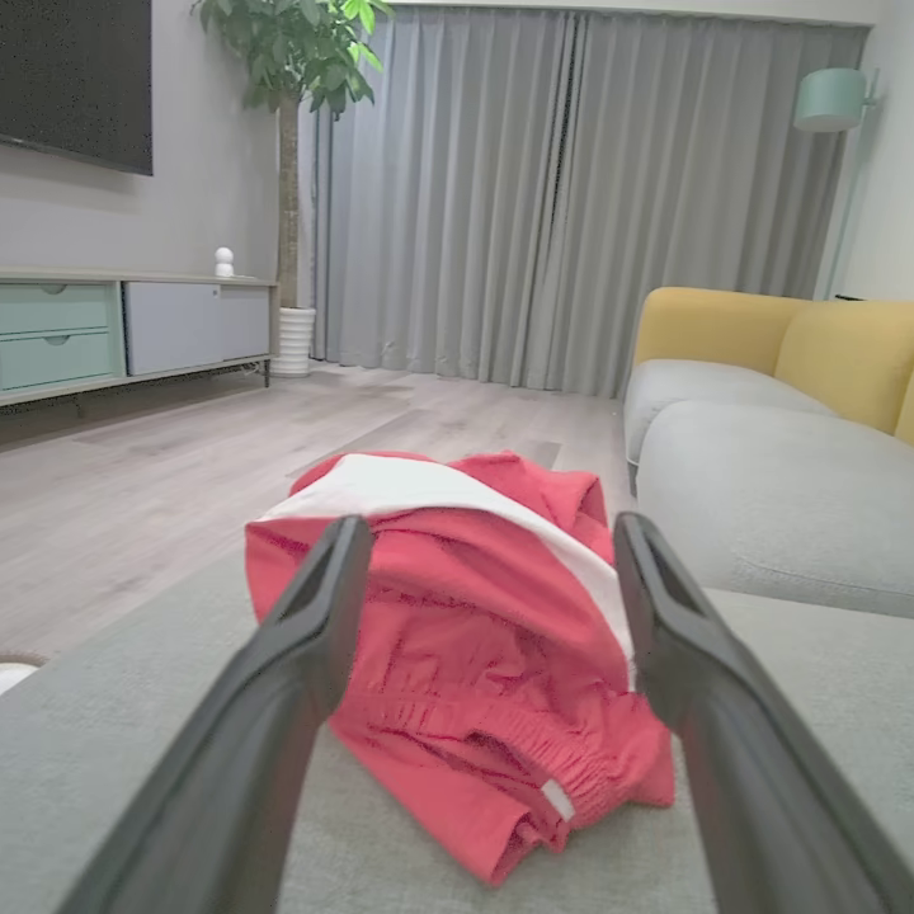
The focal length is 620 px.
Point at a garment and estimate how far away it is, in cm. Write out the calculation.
Location: (495, 721)
Edges: (401, 455), (515, 864)
Size in the image = √((515 - 401)² + (864 - 455)²) = 425 px
Physical size ≈ 16.3 cm
Depth = focal length × physical size / size in the image = 620 × 16.3 / 425 = 23.8 cm
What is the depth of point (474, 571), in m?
0.25
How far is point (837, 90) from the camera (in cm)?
259.9
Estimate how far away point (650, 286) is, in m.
3.48
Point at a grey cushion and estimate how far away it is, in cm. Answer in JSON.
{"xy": [806, 509], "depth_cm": 76.0}
